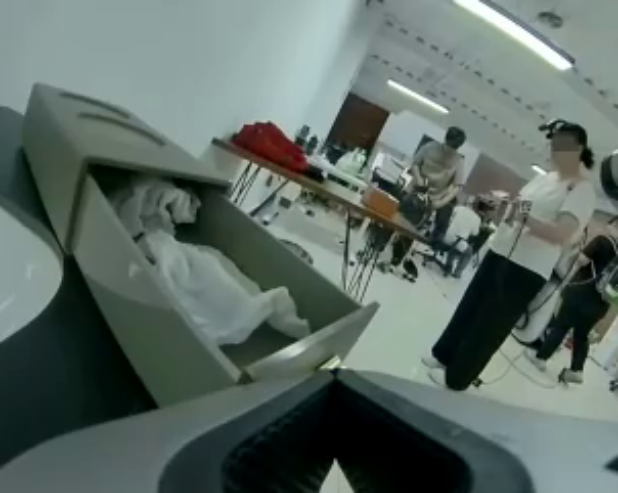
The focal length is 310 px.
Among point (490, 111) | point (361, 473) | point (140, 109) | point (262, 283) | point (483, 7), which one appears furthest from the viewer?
point (490, 111)

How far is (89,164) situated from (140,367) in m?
0.114

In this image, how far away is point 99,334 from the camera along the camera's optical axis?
14.1 centimetres

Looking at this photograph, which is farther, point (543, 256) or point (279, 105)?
point (279, 105)

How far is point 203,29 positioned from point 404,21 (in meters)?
3.597

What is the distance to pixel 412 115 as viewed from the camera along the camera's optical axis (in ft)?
13.705

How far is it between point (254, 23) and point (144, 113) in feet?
1.918

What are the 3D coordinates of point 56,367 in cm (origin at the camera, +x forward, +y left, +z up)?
(11.4, 11.3, -5.5)

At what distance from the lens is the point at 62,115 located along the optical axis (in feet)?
0.629

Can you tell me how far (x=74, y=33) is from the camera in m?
0.370

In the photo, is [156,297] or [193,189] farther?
[193,189]

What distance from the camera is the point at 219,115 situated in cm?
112.7

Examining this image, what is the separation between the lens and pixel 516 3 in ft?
6.160

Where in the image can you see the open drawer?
(285, 342)

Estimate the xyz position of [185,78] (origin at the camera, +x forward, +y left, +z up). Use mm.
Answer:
(770, 355, 467)

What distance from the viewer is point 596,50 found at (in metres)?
1.775

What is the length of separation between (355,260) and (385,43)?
296.2 cm

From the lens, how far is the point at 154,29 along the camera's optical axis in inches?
21.28
